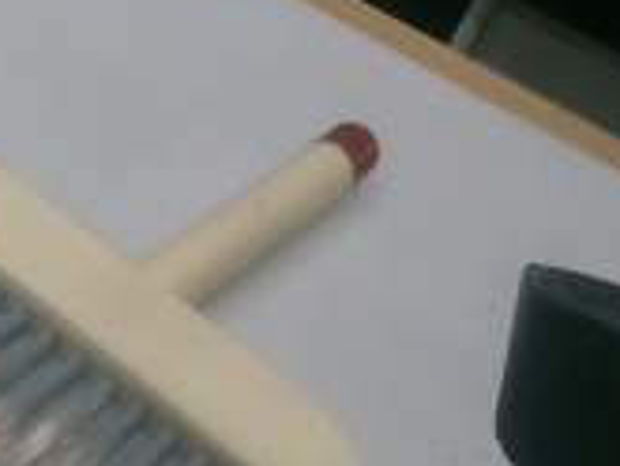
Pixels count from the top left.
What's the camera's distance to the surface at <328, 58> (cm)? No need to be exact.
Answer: I'd say 42 centimeters.
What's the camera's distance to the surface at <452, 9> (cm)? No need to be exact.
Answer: I'd say 177 centimeters.
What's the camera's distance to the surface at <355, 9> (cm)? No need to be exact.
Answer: I'd say 54 centimeters.
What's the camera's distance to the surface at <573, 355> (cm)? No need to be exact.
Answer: I'd say 9 centimeters.
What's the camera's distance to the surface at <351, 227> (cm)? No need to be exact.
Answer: I'd say 32 centimeters.
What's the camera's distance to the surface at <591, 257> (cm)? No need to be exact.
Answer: I'd say 37 centimeters.
